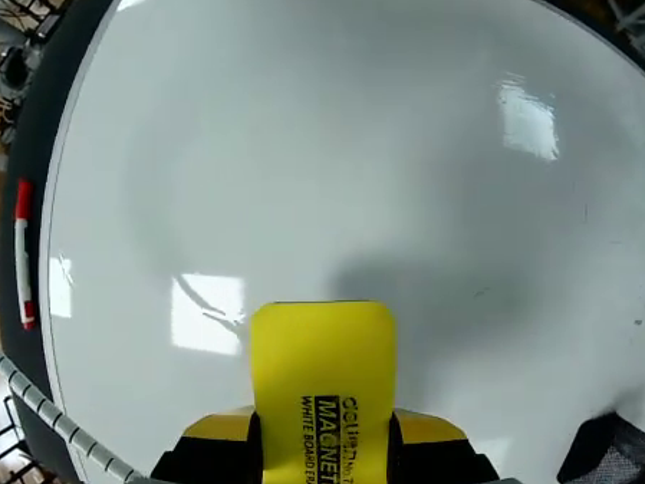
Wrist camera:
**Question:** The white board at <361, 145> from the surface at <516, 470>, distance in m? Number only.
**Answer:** 0.286

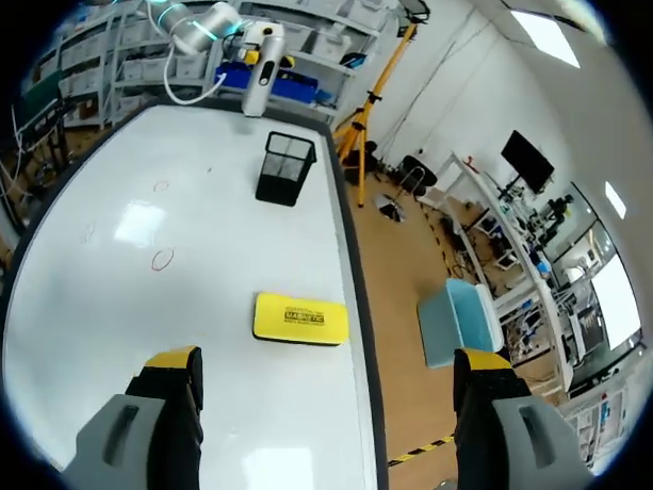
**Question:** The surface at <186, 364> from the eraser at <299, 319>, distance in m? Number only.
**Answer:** 0.174

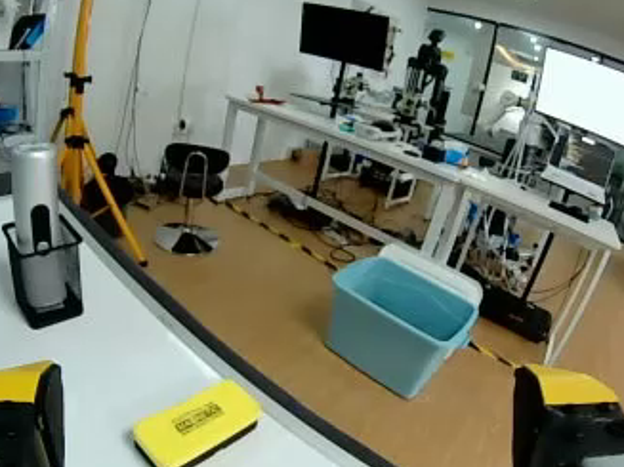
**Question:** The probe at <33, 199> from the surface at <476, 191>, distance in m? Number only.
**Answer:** 1.647

